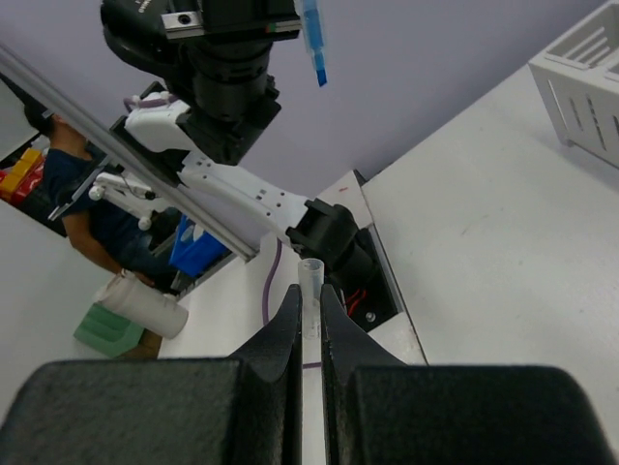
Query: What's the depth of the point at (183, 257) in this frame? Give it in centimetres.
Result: 110.9 cm
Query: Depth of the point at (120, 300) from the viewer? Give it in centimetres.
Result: 79.9 cm
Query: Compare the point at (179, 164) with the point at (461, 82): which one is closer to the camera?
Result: The point at (179, 164)
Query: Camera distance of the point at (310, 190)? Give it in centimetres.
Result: 81.3 cm
